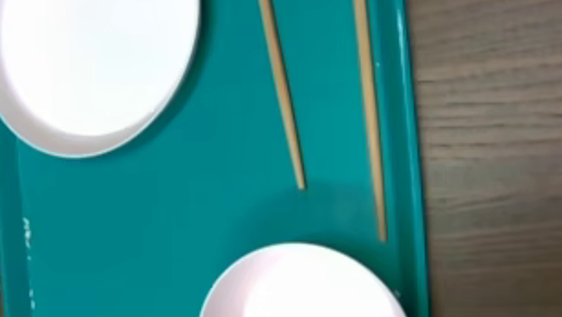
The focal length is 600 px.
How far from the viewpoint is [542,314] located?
0.323 meters

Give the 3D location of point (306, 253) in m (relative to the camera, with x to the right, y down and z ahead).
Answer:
(0.013, 0.052, 0.322)

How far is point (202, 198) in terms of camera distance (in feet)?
1.256

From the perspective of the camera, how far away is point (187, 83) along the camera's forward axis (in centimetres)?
38.8

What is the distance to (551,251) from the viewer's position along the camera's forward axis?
12.72 inches

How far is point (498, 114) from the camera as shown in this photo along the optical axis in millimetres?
333

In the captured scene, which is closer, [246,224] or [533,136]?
[533,136]

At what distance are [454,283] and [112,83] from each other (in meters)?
0.252

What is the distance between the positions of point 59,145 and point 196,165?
10.2cm

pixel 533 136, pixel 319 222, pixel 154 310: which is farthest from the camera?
pixel 154 310

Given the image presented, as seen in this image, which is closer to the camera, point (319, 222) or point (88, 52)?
point (319, 222)

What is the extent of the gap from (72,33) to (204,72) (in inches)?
4.25

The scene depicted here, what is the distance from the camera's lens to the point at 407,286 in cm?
34.0

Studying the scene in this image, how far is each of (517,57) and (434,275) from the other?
124 millimetres

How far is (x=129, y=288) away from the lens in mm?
398

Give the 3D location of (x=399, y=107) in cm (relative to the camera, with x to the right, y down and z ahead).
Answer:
(6.4, -2.8, 34.3)

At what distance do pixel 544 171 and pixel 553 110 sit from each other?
0.031 meters

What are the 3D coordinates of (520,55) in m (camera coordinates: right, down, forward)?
(0.123, -0.052, 0.331)

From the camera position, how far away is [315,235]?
35.8cm

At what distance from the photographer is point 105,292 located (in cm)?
40.4

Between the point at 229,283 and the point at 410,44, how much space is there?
6.57 inches

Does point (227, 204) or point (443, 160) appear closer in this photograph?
point (443, 160)

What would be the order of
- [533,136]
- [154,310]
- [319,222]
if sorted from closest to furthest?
[533,136] < [319,222] < [154,310]
